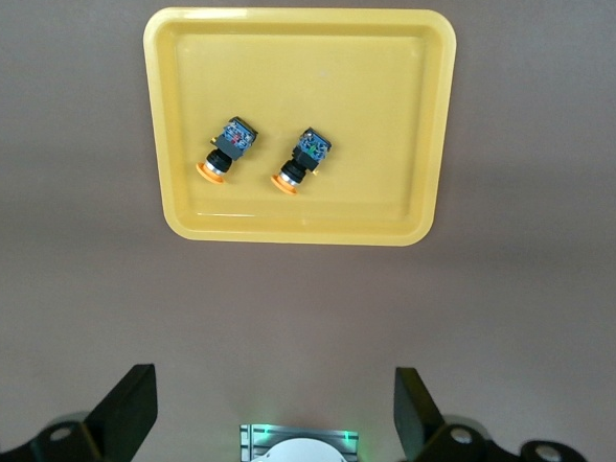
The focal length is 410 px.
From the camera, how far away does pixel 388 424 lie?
0.654m

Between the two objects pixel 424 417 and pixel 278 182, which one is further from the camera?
pixel 278 182

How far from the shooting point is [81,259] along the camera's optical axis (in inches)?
22.22

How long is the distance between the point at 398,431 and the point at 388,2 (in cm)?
43.4

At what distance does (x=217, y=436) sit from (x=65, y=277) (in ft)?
1.169

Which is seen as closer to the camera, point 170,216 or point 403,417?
point 403,417

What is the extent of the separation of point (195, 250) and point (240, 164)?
138 millimetres

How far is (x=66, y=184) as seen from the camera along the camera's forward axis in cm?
52.4

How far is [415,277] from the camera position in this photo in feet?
1.816

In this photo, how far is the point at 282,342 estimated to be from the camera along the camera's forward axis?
23.70 inches

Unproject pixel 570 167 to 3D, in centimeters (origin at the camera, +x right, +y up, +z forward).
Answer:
(32.0, 7.7, 48.9)

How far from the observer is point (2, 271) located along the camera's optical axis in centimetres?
57.6

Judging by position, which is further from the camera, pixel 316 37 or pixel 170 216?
pixel 170 216

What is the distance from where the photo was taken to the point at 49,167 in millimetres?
516

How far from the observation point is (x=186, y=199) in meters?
0.520

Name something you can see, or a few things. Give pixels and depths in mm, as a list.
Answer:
- yellow tray (379, 101): 472 mm

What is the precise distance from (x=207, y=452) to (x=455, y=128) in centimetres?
65.0

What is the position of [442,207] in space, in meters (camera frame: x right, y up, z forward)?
(0.172, 0.030, 0.515)
